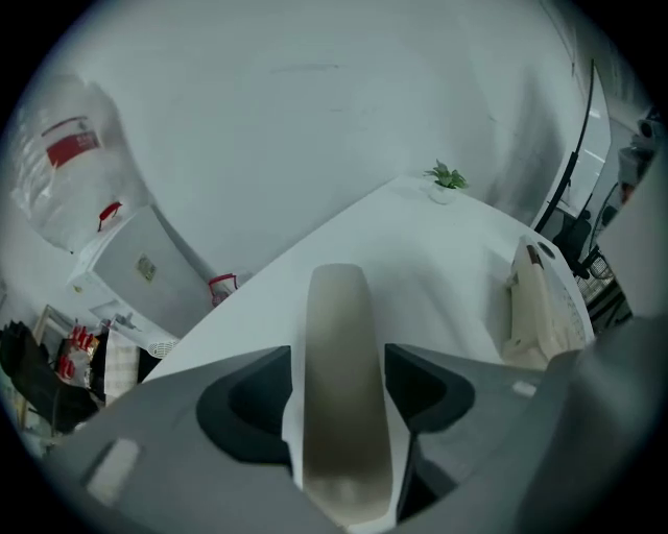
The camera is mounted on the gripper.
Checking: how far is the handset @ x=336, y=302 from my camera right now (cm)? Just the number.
10.2
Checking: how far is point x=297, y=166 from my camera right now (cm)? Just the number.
38.2
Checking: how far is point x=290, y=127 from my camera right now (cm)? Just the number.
30.5
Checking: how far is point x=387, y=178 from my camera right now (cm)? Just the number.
47.3
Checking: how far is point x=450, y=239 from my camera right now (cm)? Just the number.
23.1
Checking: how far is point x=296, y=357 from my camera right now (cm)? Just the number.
12.5
